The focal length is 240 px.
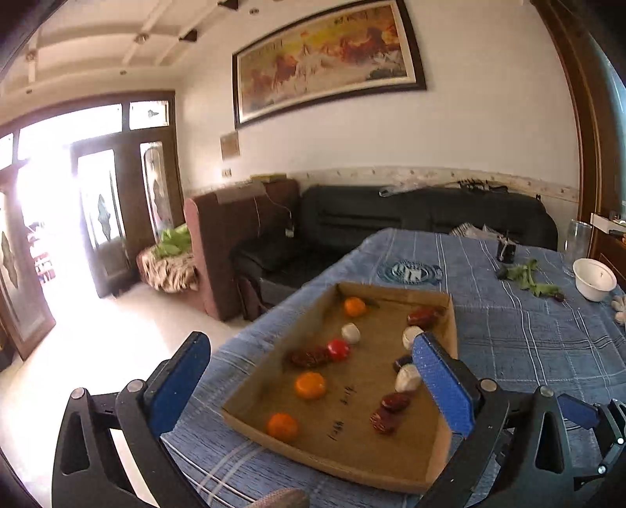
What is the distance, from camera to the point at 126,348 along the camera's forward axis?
134.1 centimetres

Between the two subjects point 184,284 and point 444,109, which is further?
point 184,284

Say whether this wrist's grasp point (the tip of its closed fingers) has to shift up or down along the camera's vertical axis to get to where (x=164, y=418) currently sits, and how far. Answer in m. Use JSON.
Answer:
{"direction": "down", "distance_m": 0.017}

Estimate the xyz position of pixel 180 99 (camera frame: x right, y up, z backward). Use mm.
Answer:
(-1895, 2378, -2496)

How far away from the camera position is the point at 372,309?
15.37 inches

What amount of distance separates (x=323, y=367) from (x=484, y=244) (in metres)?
0.660

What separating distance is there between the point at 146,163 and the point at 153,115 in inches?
29.04

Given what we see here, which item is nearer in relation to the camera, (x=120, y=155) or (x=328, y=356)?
(x=328, y=356)

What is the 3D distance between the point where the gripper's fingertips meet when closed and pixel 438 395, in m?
0.077

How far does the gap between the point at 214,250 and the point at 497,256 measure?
147.3cm

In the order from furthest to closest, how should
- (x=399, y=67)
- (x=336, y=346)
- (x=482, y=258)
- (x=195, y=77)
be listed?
1. (x=195, y=77)
2. (x=399, y=67)
3. (x=482, y=258)
4. (x=336, y=346)

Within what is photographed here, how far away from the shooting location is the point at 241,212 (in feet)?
5.084

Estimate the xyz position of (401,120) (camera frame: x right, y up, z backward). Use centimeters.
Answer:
(63.7, 101.7, -140.7)

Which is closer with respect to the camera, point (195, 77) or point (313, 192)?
point (313, 192)

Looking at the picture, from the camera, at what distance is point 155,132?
2433 mm

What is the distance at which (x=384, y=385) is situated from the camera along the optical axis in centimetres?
24.0

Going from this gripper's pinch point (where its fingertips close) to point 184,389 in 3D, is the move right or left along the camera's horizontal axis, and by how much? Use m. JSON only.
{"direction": "left", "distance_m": 0.049}

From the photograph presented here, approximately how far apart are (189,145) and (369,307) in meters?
3.346

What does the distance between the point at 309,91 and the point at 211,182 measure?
169.1 cm

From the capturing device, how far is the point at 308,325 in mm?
341

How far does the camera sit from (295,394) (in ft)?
0.788

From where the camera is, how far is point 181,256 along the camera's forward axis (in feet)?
6.234

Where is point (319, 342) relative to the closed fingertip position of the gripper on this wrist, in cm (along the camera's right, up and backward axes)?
(1.1, -7.7, -19.5)

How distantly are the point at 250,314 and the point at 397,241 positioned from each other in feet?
4.093

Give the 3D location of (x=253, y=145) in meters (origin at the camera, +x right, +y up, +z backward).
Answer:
(-0.588, 1.187, -2.167)

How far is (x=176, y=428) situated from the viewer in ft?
0.602

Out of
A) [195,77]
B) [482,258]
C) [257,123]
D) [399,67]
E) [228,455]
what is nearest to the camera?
[228,455]
